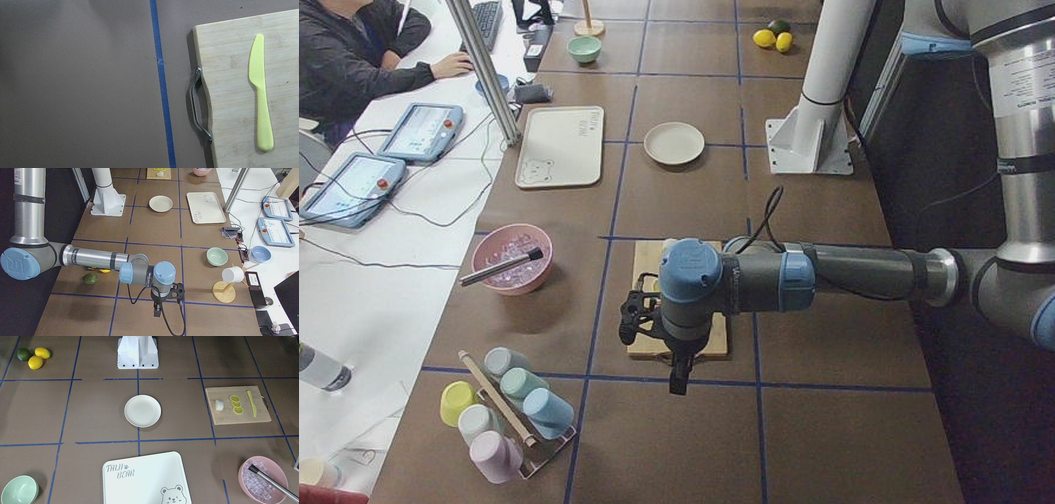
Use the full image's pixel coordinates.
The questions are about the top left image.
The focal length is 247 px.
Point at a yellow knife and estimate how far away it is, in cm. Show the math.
Location: (259, 96)
Opposite edges: (254, 38), (264, 151)
Span in the image = √((264 − 254)² + (151 − 38)²) = 113 px
Actual span ≈ 17.0 cm
Depth = focal length × actual span ÷ span in the image = 247 × 17.0 ÷ 113 = 37.2 cm
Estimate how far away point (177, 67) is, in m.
0.387
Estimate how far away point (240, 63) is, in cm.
37.1
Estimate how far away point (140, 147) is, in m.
0.385
